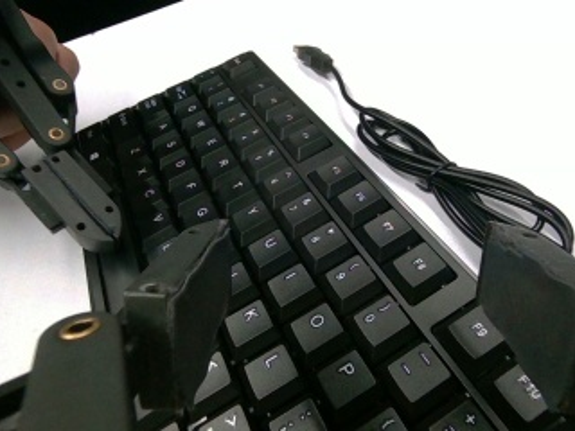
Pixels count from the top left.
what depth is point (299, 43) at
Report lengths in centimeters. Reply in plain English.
The depth of point (299, 43) is 29.1 centimeters.
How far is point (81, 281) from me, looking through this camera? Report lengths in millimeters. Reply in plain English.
The camera sees point (81, 281) at a depth of 191 millimeters.
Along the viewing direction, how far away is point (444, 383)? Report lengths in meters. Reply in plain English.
From the viewpoint of this photo, point (444, 383) is 0.107 meters away.
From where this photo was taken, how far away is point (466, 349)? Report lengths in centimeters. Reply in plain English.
Relative to the camera, point (466, 349) sits at a depth of 11.0 centimeters.
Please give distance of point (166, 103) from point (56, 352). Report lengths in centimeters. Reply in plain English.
The distance separating point (166, 103) and point (56, 352) is roughly 21.1 centimeters.
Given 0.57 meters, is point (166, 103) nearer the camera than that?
Yep.
